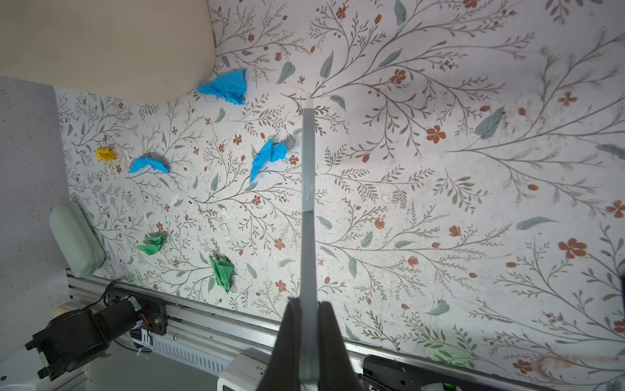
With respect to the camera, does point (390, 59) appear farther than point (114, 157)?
No

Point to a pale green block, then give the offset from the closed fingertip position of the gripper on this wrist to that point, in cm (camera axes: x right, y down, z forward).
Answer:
[76, 237], offset (-54.7, 5.2, 41.5)

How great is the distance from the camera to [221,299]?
0.398 m

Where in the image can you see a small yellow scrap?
(105, 154)

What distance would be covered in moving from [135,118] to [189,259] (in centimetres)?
29.0

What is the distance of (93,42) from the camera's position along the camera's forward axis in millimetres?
226

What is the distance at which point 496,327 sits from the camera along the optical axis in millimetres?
241

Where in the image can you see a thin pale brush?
(308, 169)

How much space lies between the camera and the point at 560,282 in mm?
217

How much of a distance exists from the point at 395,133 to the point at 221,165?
0.274m

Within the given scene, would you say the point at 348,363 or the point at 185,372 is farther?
the point at 185,372

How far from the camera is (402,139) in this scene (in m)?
0.259

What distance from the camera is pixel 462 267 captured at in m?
0.248

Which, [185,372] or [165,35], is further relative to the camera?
[185,372]

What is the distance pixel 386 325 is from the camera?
11.30 inches

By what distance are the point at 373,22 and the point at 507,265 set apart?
0.968 ft

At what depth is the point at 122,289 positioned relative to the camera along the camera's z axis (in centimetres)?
51.0

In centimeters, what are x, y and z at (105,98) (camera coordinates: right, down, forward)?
(-44.6, -18.7, 47.5)

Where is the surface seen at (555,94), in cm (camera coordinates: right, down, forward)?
(23.1, -8.5, 20.6)

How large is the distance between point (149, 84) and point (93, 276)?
0.541 m
